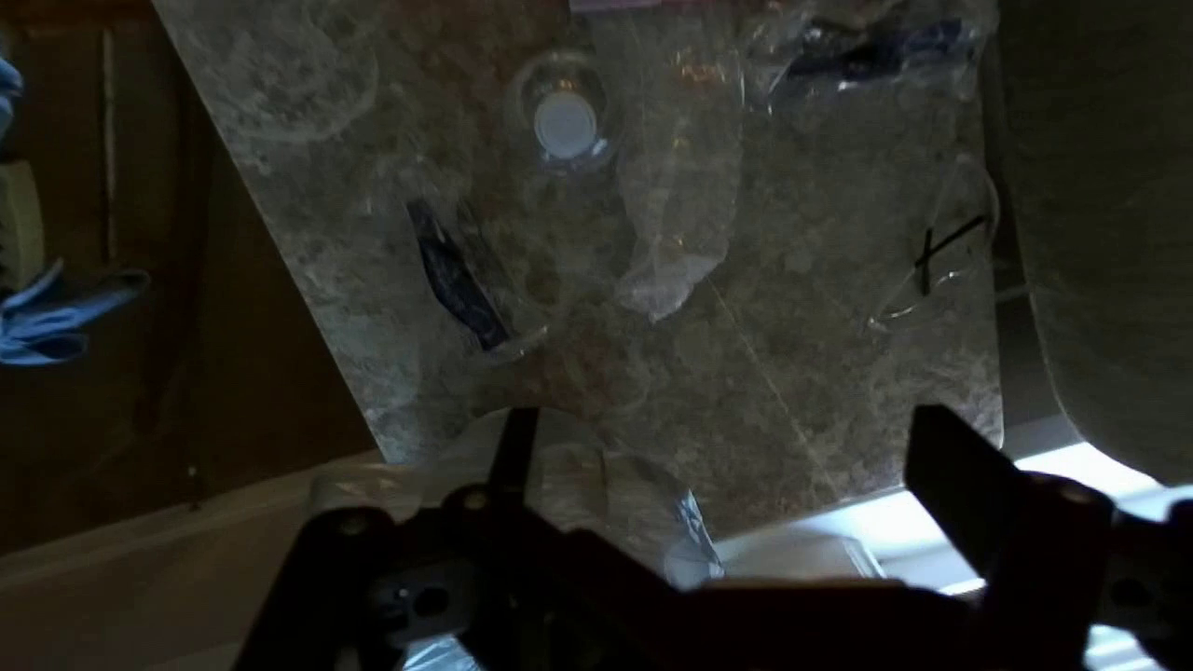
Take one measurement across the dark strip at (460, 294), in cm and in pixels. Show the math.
Actual size ≈ 11.8 cm
Edge pixels: (407, 207), (495, 351)
Apparent size = √((495 − 407)² + (351 − 207)²) = 169 px
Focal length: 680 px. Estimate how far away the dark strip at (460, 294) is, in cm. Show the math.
Distance from the camera = focal length × actual size ÷ apparent size = 680 × 11.8 ÷ 169 = 47.5 cm
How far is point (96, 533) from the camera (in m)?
1.233
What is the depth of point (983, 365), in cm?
58.6
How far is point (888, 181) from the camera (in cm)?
52.0
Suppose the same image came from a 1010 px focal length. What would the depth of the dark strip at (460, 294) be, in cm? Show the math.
Distance from the camera = focal length × actual size ÷ apparent size = 1010 × 11.8 ÷ 169 = 70.5 cm
